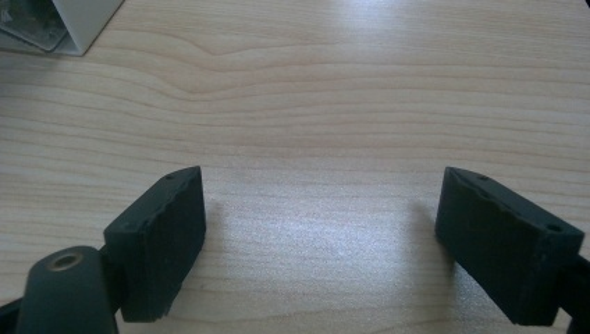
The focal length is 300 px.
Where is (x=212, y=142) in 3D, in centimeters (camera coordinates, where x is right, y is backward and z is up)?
(-3.4, -12.3, 1.0)

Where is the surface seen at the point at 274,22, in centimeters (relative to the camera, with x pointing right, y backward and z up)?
(-1.0, -15.7, 7.5)

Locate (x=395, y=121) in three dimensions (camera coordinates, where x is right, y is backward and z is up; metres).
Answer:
(0.043, -0.128, 0.019)

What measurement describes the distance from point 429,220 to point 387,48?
0.087 meters

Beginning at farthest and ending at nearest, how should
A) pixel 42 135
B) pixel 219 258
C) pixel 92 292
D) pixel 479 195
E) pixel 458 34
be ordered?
1. pixel 458 34
2. pixel 42 135
3. pixel 219 258
4. pixel 479 195
5. pixel 92 292

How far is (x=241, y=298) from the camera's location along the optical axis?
0.315 ft

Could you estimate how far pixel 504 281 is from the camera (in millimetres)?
69

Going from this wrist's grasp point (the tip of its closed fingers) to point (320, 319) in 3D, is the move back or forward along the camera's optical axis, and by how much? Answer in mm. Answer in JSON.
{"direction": "back", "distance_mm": 19}

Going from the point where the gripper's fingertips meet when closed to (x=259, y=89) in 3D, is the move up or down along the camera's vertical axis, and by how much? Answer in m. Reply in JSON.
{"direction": "up", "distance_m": 0.041}

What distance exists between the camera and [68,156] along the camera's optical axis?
0.120m

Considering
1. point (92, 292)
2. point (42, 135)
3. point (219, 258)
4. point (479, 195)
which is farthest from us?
point (42, 135)

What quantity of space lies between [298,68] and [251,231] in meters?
0.079

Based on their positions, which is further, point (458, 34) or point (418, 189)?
point (458, 34)

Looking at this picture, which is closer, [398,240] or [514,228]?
[514,228]

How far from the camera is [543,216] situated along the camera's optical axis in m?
0.063

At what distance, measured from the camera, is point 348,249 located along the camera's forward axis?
10.3 cm

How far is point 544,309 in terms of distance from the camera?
0.064 metres

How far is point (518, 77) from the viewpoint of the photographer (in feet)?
0.457

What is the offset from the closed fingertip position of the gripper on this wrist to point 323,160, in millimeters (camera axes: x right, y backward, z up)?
(3, -7, 9)

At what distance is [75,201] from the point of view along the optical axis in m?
0.111

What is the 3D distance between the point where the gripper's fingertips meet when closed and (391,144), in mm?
36

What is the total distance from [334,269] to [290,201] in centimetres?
2.8

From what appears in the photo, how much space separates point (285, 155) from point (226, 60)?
60 millimetres

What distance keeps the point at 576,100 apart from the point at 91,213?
8.07 inches

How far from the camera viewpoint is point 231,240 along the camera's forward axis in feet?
0.344

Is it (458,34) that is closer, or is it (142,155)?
(142,155)

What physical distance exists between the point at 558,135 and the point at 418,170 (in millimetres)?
64
